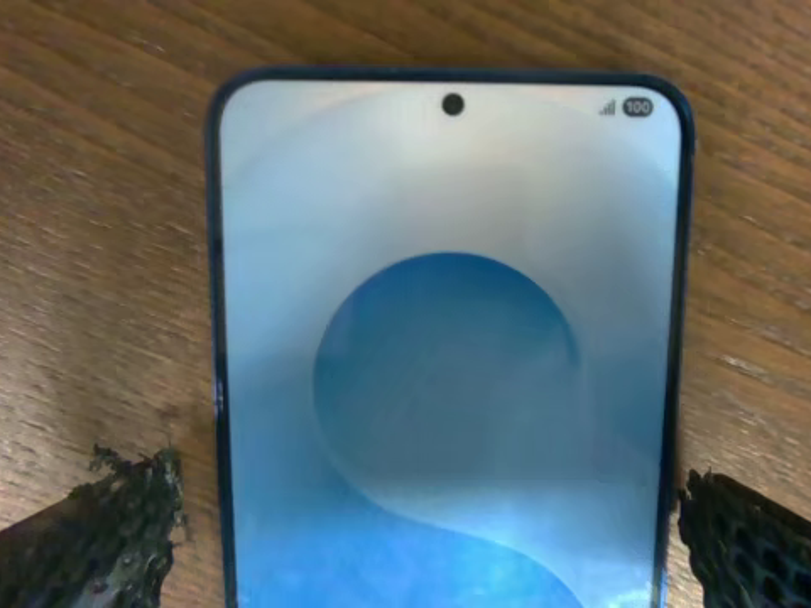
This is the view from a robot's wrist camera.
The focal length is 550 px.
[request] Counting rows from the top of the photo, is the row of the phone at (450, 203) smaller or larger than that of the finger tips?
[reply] Smaller.
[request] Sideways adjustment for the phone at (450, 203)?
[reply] Right 0.2 cm.
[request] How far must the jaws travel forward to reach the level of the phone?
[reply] About 1.1 cm.
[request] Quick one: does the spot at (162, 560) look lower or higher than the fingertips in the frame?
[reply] Lower.
